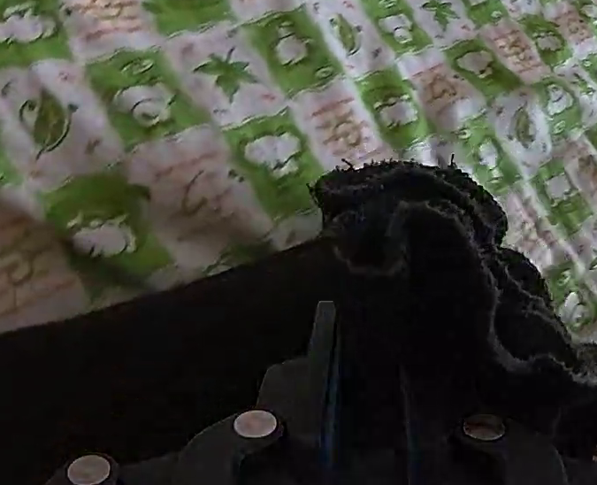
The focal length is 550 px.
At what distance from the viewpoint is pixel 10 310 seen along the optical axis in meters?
0.169

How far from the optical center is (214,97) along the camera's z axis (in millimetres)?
226

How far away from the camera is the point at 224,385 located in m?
0.159

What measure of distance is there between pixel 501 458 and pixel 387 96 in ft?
0.756

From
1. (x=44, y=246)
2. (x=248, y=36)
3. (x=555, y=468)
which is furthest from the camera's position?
(x=248, y=36)

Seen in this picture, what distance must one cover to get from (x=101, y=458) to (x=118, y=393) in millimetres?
74

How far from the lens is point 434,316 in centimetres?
9.0

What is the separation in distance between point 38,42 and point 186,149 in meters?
0.077

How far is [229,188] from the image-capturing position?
0.706 feet

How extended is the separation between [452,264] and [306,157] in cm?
15.6

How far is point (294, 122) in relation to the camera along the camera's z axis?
240 millimetres

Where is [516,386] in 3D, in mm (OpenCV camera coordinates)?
(36, 25, 86)

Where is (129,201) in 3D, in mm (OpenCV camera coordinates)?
(-63, -14, 196)

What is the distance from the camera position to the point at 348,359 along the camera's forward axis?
0.099m

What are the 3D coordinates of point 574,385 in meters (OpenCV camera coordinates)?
(0.047, 0.026, 0.085)

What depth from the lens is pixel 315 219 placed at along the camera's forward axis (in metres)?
0.229

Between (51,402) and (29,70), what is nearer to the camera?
(51,402)

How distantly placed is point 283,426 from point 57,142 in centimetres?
15.3

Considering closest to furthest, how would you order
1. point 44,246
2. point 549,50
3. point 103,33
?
point 44,246 → point 103,33 → point 549,50

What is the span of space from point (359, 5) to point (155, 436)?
246 mm

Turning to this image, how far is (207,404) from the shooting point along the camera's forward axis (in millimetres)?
155

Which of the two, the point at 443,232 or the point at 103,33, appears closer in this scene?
the point at 443,232

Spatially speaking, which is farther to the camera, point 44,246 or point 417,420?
point 44,246
